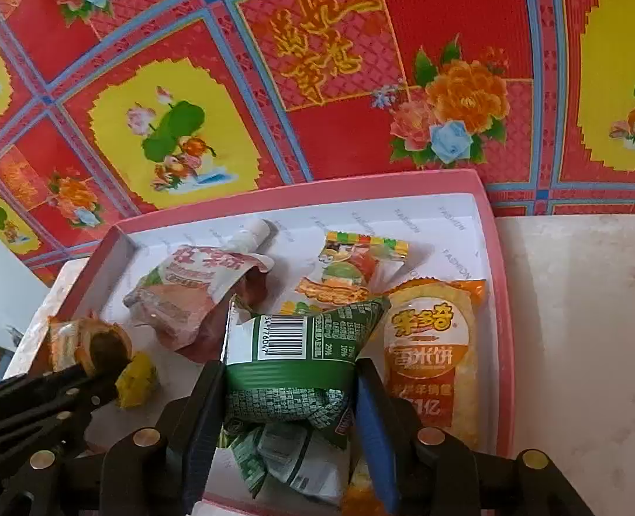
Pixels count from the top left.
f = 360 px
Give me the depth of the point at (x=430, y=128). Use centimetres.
It's 17.2 centimetres away.
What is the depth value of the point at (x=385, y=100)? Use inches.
I'd estimate 6.5 inches.
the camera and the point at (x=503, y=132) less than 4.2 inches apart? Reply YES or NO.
NO.
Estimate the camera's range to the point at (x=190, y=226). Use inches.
10.1 inches, roughly.
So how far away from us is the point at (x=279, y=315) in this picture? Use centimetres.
11.4 centimetres from the camera.
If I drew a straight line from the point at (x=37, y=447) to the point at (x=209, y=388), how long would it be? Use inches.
Roughly 3.4 inches.
